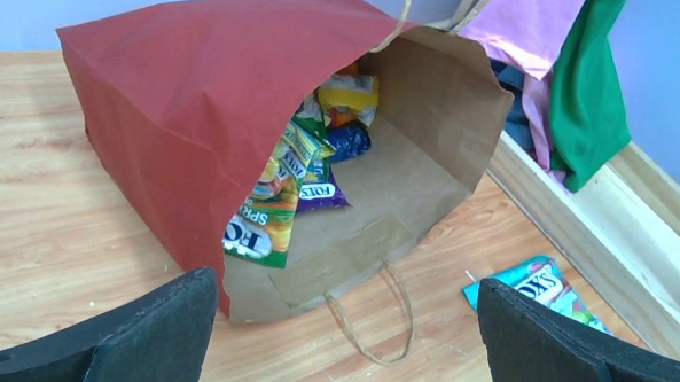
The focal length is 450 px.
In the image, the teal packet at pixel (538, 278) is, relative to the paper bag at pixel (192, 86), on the right.
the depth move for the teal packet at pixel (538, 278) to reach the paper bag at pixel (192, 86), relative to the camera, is closer
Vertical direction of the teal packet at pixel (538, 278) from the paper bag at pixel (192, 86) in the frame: down
